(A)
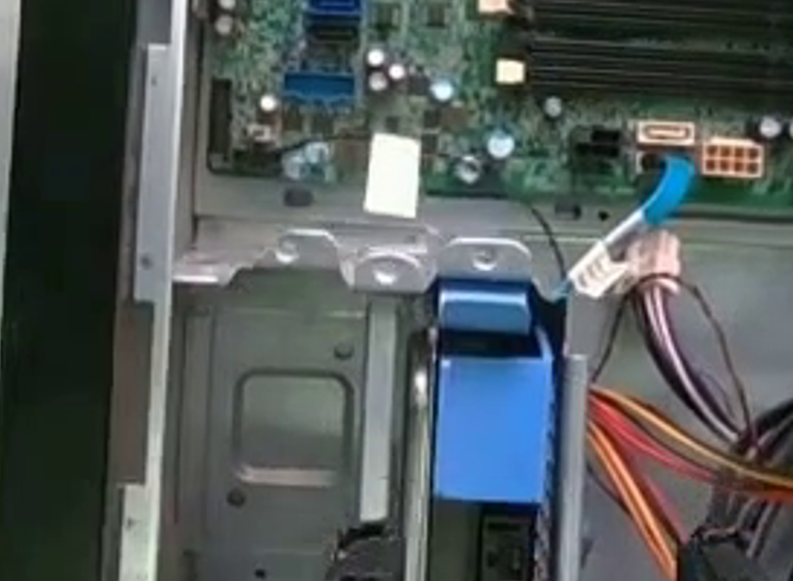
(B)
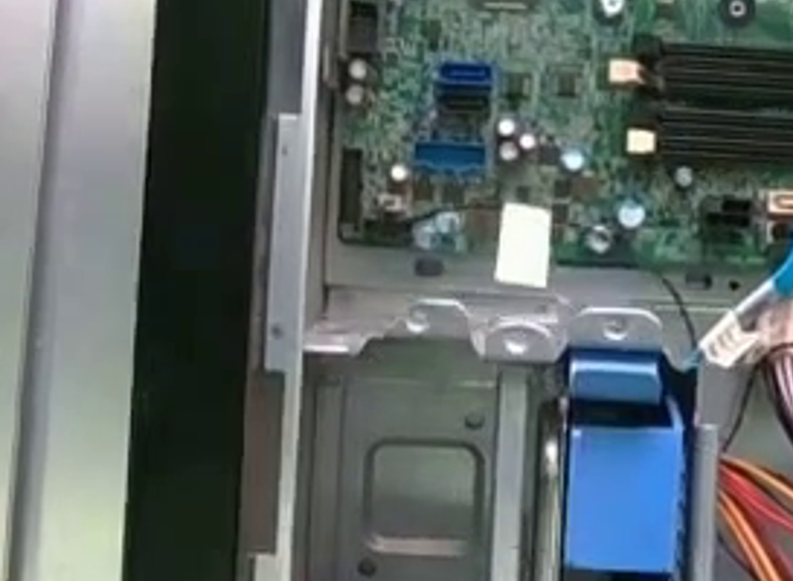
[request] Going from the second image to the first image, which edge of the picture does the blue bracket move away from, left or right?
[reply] right
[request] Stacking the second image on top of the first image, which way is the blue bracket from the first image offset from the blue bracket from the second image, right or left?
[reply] left
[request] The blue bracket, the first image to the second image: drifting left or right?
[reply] right
